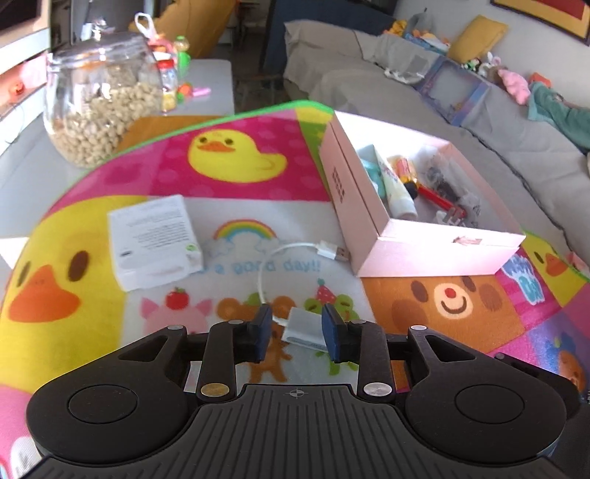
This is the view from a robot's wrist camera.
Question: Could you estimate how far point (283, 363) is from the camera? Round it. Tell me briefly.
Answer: 18 centimetres, roughly.

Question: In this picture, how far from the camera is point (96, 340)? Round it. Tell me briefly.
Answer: Estimated at 15 centimetres.

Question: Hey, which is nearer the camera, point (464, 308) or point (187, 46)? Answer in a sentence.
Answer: Point (464, 308) is in front.

